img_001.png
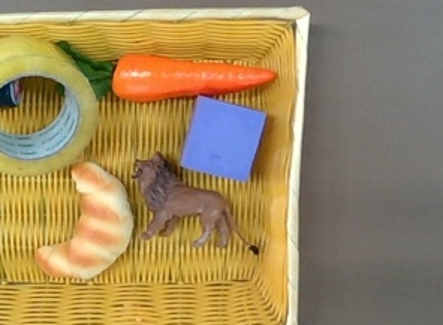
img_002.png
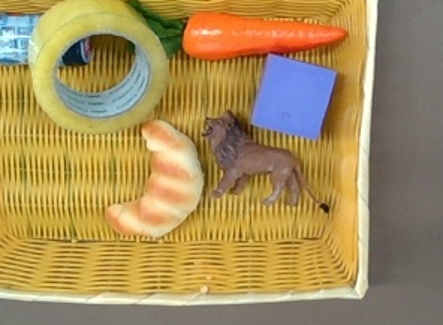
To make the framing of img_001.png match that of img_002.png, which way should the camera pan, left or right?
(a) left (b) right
a
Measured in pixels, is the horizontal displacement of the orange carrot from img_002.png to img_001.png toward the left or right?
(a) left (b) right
a
